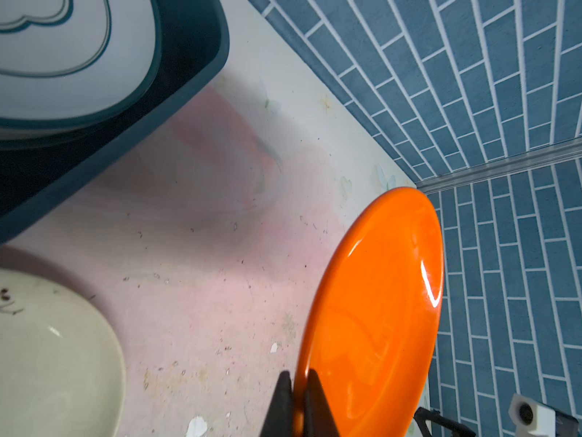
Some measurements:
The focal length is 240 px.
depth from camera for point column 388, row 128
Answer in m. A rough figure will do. 0.58 m
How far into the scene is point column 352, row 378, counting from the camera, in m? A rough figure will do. 0.13 m
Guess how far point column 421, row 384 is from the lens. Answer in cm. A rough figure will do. 15 cm
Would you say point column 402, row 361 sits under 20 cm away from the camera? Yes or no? Yes
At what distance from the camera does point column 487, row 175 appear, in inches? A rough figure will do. 27 in
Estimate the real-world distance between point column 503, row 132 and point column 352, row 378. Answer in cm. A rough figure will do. 69 cm
